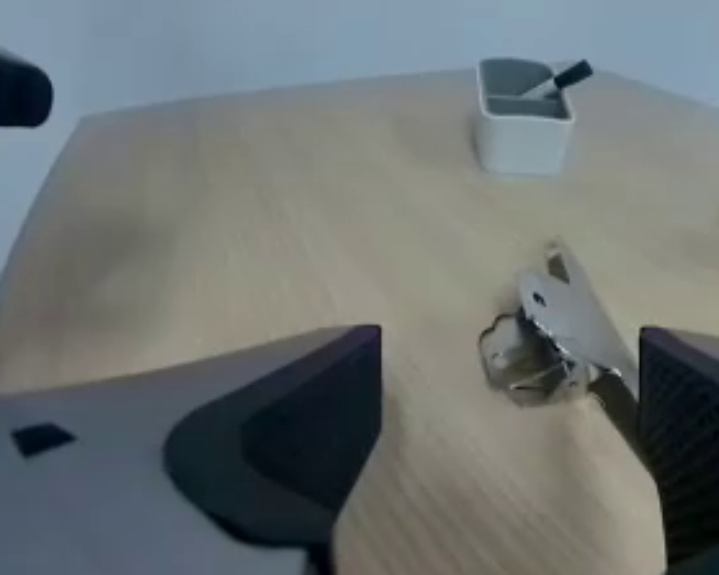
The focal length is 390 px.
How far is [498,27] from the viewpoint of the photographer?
0.707m

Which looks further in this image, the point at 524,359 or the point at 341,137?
the point at 341,137

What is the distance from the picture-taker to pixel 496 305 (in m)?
0.235

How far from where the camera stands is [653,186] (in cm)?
30.5

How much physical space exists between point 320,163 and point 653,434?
0.356 m

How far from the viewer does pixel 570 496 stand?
0.154 metres

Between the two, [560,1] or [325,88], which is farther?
[560,1]

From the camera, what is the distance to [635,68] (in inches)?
31.53

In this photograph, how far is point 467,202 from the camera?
1.037 feet

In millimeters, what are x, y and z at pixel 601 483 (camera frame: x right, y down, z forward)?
(95, 94, 153)

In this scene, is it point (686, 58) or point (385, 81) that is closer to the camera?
point (385, 81)

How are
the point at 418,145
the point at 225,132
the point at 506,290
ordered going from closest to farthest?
the point at 506,290
the point at 418,145
the point at 225,132

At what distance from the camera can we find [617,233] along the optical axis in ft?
0.871

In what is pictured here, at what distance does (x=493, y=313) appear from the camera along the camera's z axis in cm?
23.1

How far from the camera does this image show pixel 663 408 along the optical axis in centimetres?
7.6

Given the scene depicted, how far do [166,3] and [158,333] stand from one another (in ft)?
2.421

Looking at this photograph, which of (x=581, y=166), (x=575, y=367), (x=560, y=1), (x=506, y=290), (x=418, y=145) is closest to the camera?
(x=575, y=367)

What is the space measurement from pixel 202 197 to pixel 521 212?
0.902ft

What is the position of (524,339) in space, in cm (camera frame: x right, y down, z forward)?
(8.9, 3.3, 21.4)

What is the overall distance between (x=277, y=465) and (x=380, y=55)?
33.17 inches

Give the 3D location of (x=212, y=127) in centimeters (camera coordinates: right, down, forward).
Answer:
(-18.7, -17.8, 46.2)

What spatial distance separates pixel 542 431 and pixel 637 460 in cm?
4.6

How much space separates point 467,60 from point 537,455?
0.847 metres
